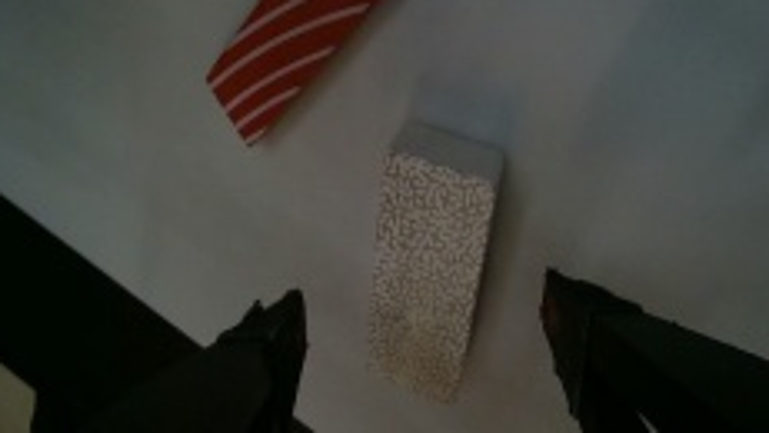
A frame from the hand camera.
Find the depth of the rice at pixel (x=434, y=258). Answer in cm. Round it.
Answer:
approximately 18 centimeters
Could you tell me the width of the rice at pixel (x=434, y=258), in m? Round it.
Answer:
approximately 0.04 meters
